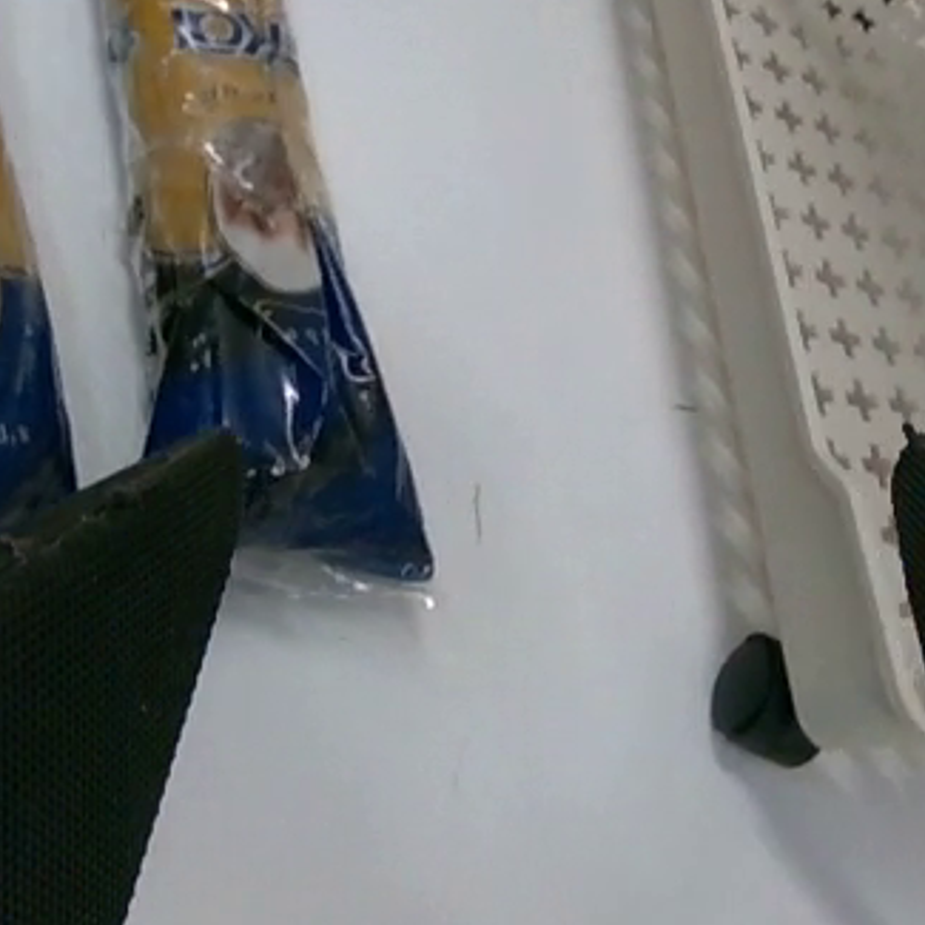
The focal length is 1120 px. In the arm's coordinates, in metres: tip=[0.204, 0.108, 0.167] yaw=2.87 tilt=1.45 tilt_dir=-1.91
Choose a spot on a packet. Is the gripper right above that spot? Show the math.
Packet: at (263, 351)
Where the gripper would land: (220, 700)
Offset right in the image ≈ -0.015 m (as if seen from straight overhead; perspective puts the point's pixel right of the landing spot)
Offset up in the image ≈ 0.073 m
Image right, in the arm's axes = (cos(yaw), sin(yaw)) = (cos(2.87), sin(2.87)) = (-0.963, 0.268)
Image up, in the arm's axes = (-sin(yaw), cos(yaw)) = (-0.268, -0.963)
Move = offset right · image right + offset up · image up = -0.015 · (-0.963, 0.268) + 0.073 · (-0.268, -0.963) = (-0.005, -0.074) m
Goal = tip + move = (0.204, 0.108) + (-0.005, -0.074) = (0.199, 0.034) m
Distance to move = √((-0.005)² + (-0.074)²) = 0.074 m
Lined up (within 0.02 m)? 0.074 ≥ 0.02, so no
